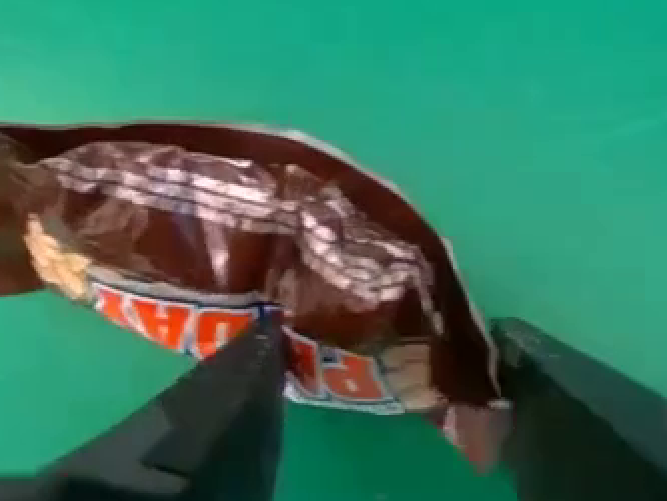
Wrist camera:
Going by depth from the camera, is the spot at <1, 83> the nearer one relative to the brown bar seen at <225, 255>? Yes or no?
No
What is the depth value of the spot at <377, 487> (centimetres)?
11.0 centimetres
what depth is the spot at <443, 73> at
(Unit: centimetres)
12.2 centimetres
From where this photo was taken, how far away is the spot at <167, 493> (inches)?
2.1 inches
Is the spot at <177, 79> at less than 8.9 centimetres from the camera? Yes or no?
No
